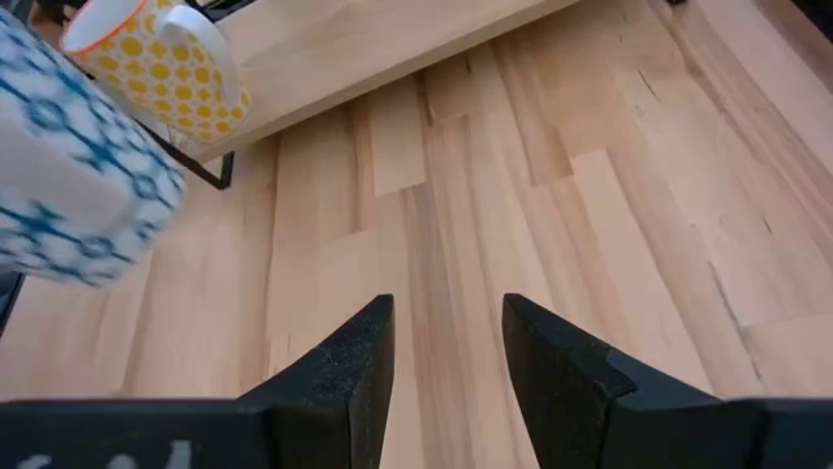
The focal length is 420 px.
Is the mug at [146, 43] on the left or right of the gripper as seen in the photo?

left

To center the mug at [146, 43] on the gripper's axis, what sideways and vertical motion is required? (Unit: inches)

left 7.2 inches and up 3.0 inches

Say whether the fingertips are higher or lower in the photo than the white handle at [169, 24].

lower

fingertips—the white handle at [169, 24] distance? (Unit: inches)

10.9 inches

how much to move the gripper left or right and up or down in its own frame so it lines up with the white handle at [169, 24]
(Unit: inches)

left 6.6 inches and up 3.5 inches

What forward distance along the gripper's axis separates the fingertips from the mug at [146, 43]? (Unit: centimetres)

19.9 centimetres

